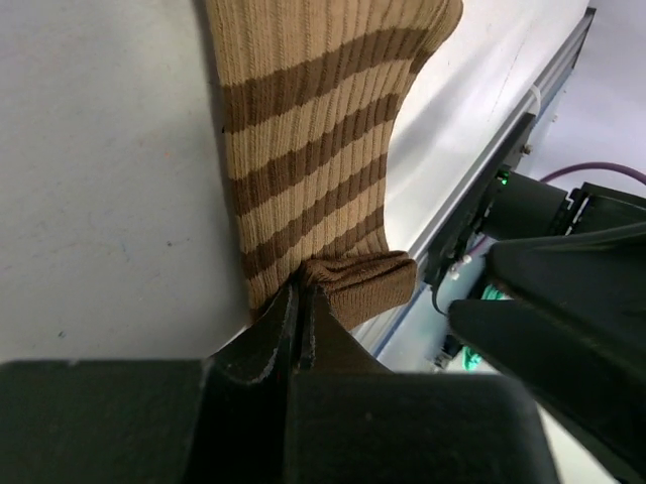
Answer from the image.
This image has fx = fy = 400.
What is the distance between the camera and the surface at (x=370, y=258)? 17.0 cm
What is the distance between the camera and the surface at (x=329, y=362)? 7.7 cm
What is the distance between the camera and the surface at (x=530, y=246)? 11.8 cm
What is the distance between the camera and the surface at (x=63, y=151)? 6.8 cm
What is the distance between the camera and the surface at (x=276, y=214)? 11.9 cm
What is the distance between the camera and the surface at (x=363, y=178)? 15.1 cm
